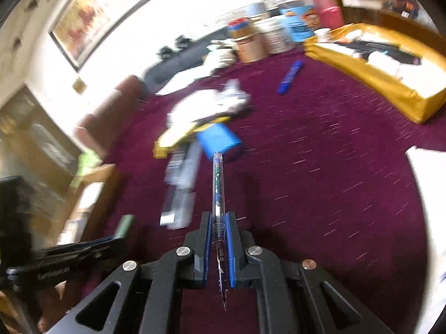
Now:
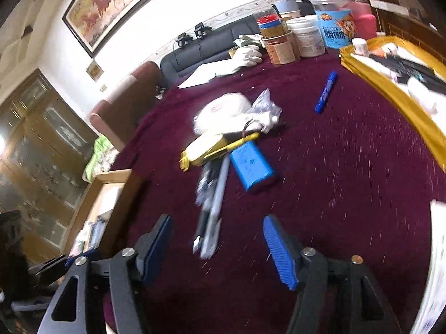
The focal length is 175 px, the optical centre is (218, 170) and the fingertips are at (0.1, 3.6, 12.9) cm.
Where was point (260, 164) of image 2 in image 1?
[225, 137]
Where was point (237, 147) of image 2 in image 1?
[206, 128]
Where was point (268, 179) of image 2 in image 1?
[234, 150]
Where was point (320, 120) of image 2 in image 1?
[286, 99]
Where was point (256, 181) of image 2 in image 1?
[222, 153]
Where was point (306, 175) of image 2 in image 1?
[272, 142]
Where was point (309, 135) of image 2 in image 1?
[275, 112]
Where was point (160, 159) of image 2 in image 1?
[139, 155]
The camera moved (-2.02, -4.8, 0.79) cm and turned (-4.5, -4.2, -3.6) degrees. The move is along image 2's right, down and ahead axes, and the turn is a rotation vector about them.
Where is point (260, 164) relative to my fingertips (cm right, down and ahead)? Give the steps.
In image 1: (225, 137)
Lens distortion: small
With the camera's turn undone = (225, 137) rotated by (4.5, 4.2, 3.6) degrees = (241, 123)
Parallax in y = 123 − 164 = -41 px
Pixels from centre = 123 − 170 = -47 px
Depth = (focal length × move down − pixels from centre × move ahead) / parallax = (175 × (-4.8) − (-47) × 0.79) / (-41) = (-840 − (-37.13)) / (-41) = -802.87 / (-41) = 19.6 cm
Right of the camera = (x − centre x) × depth / focal length = (260 − 218) × 19.6 / 175 = 4.7 cm
Down from the camera = (y − centre y) × depth / focal length = (164 − 170) × 19.6 / 175 = -0.7 cm
Offset = (right, down, depth) − fingertips = (4.7, -0.7, 19.6) − (0.1, 3.6, 12.9) = (4.6, -4.3, 6.7) cm
Between the fingers? no
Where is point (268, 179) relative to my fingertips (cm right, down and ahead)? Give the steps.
In image 1: (234, 150)
Lens distortion: small
With the camera's turn undone = (234, 150) rotated by (4.5, 4.2, 3.6) degrees = (249, 137)
Parallax in y = 137 − 179 = -42 px
Pixels from centre = 137 − 170 = -33 px
Depth = (focal length × move down − pixels from centre × move ahead) / parallax = (175 × (-4.8) − (-33) × 0.79) / (-42) = (-840 − (-26.07)) / (-42) = -813.93 / (-42) = 19.4 cm
Right of the camera ≈ 5.7 cm
Down from the camera ≈ 1.0 cm
Offset = (right, down, depth) − fingertips = (5.7, 1.0, 19.4) − (0.1, 3.6, 12.9) = (5.6, -2.6, 6.5) cm
Between the fingers? no
